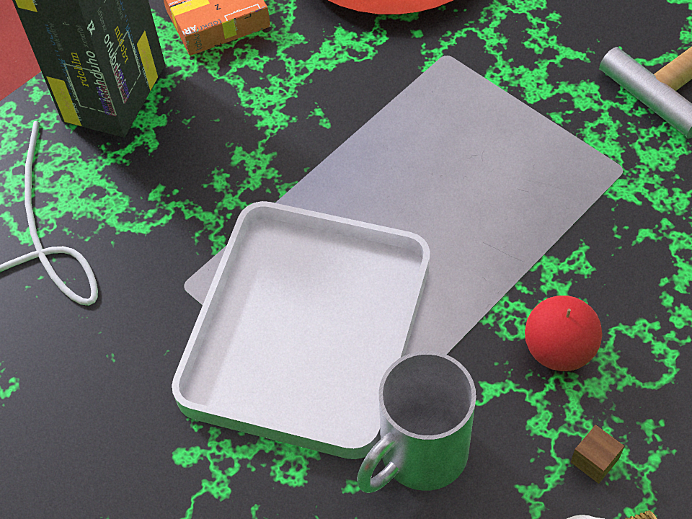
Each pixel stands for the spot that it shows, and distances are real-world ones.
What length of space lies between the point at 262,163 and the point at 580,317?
33.8 centimetres

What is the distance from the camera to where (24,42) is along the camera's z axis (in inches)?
92.71

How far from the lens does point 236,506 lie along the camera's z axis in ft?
2.856

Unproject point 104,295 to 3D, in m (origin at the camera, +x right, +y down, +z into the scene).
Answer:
(-0.211, 0.031, 0.977)

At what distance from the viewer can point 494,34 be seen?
3.665ft

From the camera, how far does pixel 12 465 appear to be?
2.942 feet

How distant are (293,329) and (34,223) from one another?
26.4cm

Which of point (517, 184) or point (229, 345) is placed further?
point (517, 184)

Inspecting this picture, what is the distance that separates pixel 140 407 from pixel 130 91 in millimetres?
313

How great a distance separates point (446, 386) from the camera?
0.854 m

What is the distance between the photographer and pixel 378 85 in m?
1.089

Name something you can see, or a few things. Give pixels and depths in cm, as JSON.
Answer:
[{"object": "cube", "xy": [597, 453], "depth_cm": 85.2}, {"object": "mug", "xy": [423, 409], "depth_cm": 90.2}]

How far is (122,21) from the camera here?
100.0 centimetres

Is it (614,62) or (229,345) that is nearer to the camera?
(229,345)

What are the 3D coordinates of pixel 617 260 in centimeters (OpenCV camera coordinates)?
(23.6, 0.1, 97.3)

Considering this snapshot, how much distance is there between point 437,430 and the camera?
89.2 centimetres

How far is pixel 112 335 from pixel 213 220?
0.141 meters

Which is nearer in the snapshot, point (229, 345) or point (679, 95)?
point (229, 345)
